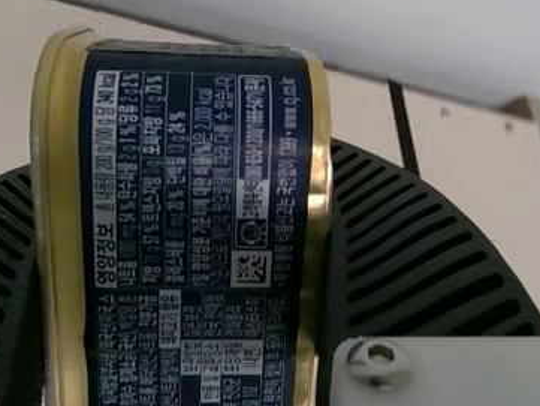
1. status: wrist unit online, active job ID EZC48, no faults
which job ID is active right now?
The active job ID is EZC48.
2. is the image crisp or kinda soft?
It's a bit soft and grainy, so the small print is hard to read.
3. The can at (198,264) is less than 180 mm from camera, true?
Yes
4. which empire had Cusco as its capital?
The Inca Empire
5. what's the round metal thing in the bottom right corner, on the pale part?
A screw or bolt head
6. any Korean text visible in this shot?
Yes, there is
